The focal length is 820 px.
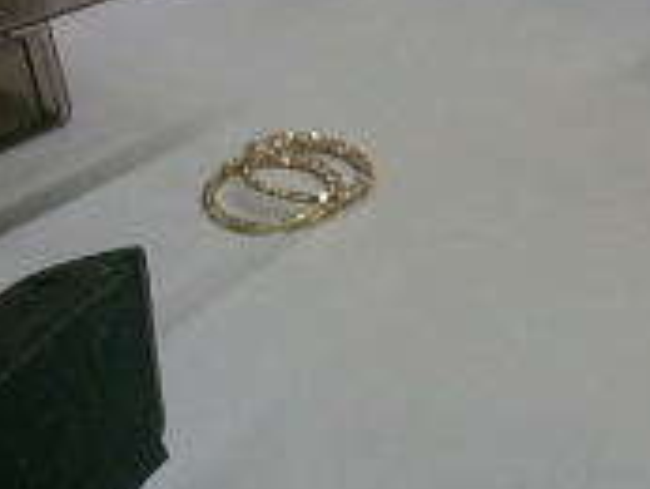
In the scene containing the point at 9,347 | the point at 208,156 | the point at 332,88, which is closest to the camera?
the point at 9,347

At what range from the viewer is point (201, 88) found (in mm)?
330

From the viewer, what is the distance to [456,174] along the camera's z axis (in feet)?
0.90

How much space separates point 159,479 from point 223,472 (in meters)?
0.01

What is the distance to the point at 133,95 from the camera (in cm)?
32.5

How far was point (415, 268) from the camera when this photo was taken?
23.7cm

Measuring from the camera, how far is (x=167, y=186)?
0.906 feet

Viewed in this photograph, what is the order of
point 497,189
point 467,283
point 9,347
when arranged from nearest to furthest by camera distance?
point 9,347, point 467,283, point 497,189

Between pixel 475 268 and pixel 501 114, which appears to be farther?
pixel 501 114

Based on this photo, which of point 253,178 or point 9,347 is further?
point 253,178

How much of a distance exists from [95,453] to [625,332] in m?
0.17

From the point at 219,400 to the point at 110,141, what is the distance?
0.428 ft

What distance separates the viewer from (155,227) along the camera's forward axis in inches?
10.13

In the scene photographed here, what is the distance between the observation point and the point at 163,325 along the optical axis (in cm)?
22.3

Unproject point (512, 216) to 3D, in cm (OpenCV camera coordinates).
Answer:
(6.0, -0.9, 25.6)

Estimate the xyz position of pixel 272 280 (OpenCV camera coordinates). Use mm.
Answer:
(-14, 10, 236)

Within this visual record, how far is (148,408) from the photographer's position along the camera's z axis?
8.8cm

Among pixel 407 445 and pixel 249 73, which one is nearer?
pixel 407 445

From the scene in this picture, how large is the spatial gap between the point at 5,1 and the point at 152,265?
0.08 m

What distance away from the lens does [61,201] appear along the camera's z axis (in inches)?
10.63

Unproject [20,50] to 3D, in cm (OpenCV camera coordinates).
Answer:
(-9.5, -6.2, 28.4)

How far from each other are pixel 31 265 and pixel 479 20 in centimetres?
23.2
